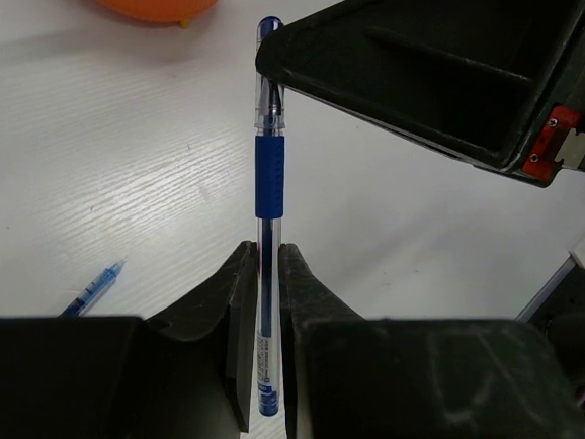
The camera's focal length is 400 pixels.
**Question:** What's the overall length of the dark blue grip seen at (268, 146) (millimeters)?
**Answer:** about 29 millimeters

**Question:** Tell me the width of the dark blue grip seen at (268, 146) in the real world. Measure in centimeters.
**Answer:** about 1.0 centimeters

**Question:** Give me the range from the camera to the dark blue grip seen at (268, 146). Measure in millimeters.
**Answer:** about 139 millimeters

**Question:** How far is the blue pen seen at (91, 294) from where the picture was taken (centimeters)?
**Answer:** about 25.1 centimeters

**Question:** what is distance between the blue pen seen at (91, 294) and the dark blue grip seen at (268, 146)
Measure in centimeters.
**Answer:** about 18.0 centimeters

